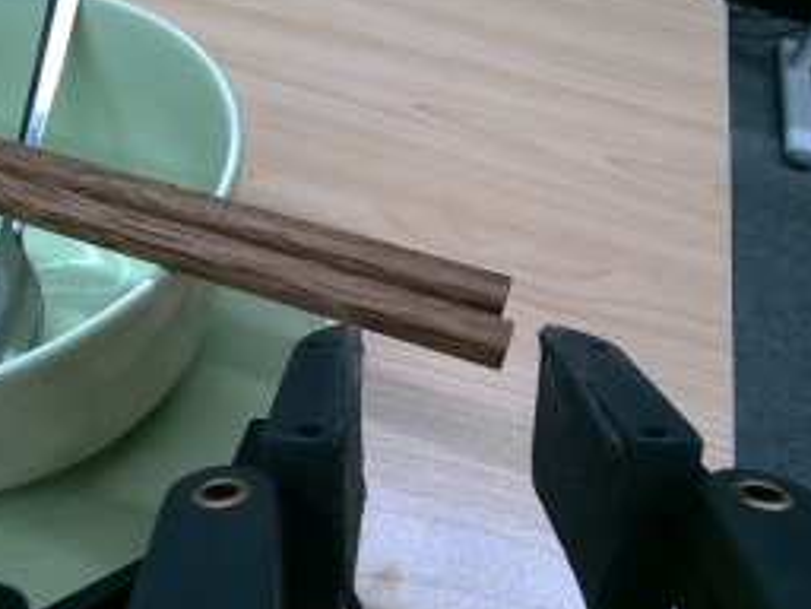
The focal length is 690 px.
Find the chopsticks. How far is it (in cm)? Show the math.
Pixel: (134, 210)
Edge pixels: (105, 246), (127, 174)
Size in pixels = √((127 - 105)² + (246 - 174)²) = 75 px
True size ≈ 1.3 cm
Distance = focal length · true size / size in pixels = 690 · 1.3 / 75 = 12.0 cm
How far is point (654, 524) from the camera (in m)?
0.076
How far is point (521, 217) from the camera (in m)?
0.232
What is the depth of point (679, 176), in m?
0.253
